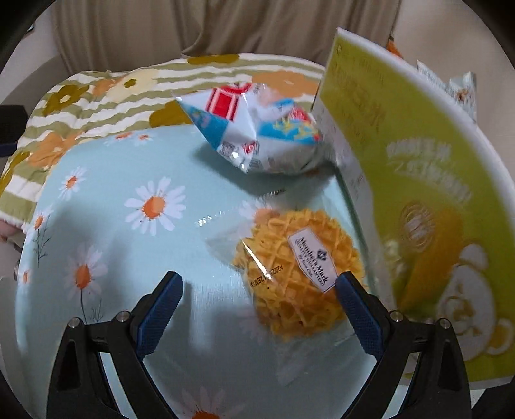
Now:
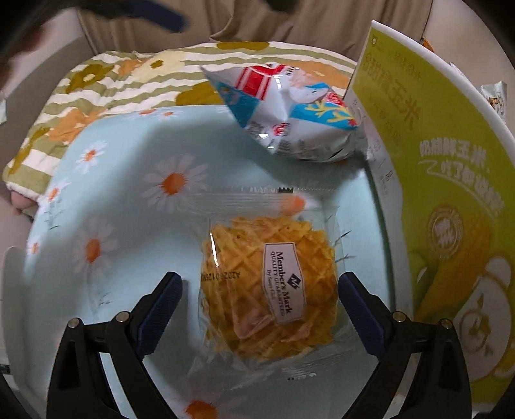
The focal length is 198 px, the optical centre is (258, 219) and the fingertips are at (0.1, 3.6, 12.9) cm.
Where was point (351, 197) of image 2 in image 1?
[324, 204]
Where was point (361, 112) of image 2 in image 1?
[329, 121]
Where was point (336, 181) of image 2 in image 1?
[309, 190]
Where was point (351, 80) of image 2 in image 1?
[318, 89]
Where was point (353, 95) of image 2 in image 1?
[321, 104]
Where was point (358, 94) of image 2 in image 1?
[325, 102]
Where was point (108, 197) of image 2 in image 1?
[93, 223]
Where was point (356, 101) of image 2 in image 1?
[323, 109]
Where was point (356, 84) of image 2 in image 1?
[323, 93]
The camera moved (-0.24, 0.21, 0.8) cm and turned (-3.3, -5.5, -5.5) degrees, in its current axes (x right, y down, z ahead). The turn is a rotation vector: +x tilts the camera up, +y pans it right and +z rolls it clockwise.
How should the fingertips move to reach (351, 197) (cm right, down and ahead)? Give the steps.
Same point in image 1: (324, 204)
Lens distortion: small
Without the rotation = (324, 204) rotated by (3.3, 5.5, 5.5) degrees = (348, 199)
Shift in x = 348 - 351 = -3 px, too small to triangulate
Depth by eye: about 14.9 cm
Right of the camera: about 7.6 cm
Down from the camera: about -1.9 cm
Offset = (right, down, depth) - fingertips = (7.6, -1.9, 14.9) - (0.1, 3.6, 12.9) = (7.5, -5.5, 2.0) cm
If I closed now, would that point be between the fingertips? no
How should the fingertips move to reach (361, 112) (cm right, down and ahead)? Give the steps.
Same point in image 1: (329, 121)
Lens distortion: too large to triangulate
Depth by eye: about 15.7 cm
Right of the camera: about 10.4 cm
Down from the camera: about -10.7 cm
Offset = (right, down, depth) - fingertips = (10.4, -10.7, 15.7) - (0.1, 3.6, 12.9) = (10.3, -14.3, 2.8) cm
If I closed now, would that point be between the fingertips? no
